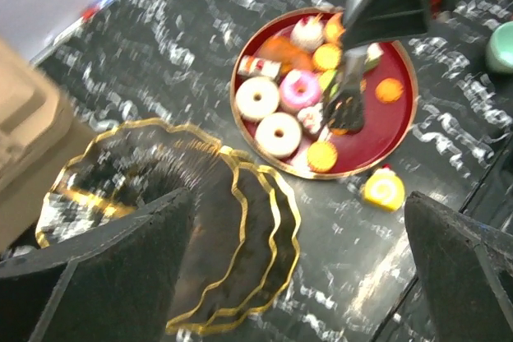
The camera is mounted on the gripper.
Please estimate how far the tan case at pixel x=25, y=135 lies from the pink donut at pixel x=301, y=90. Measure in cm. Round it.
Around 37 cm.
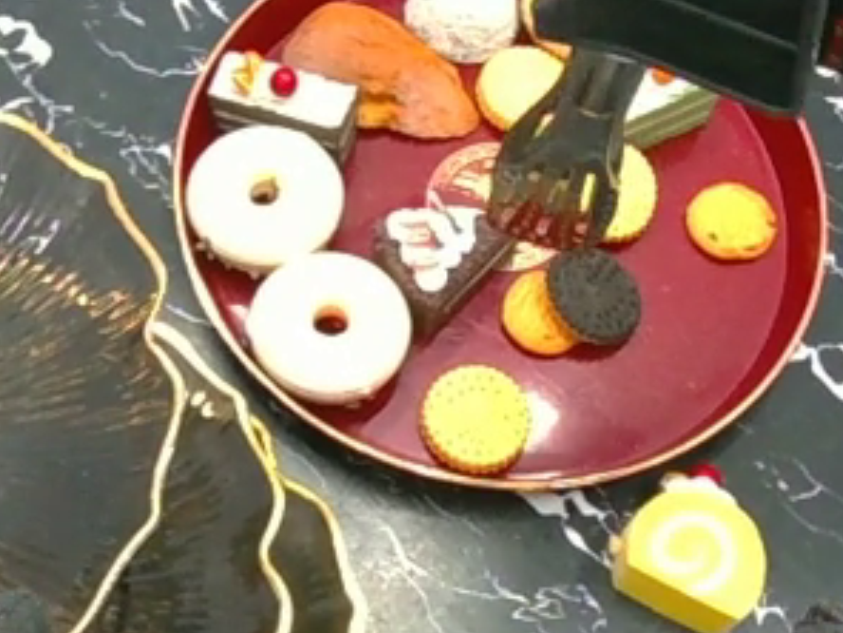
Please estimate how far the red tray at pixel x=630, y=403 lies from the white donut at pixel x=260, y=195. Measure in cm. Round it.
Around 19 cm.
